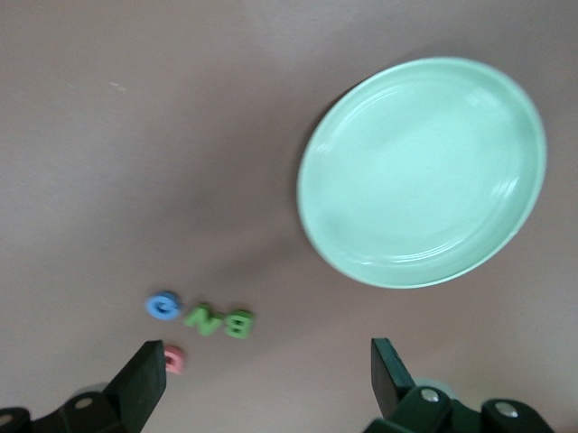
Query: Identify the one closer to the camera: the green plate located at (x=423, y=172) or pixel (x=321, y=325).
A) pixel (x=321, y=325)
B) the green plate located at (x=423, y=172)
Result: B
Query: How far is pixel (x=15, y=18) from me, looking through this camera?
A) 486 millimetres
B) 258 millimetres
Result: B
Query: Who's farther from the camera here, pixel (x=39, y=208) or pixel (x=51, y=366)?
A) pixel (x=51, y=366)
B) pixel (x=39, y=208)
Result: A
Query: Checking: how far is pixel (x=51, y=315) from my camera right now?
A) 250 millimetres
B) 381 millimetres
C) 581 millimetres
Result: B
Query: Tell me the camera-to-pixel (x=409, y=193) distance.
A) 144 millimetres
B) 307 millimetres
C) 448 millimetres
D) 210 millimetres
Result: B
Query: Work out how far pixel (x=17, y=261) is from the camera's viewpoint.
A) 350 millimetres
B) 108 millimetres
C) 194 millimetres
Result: A
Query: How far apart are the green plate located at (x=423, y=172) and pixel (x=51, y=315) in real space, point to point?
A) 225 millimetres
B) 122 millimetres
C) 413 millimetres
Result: C
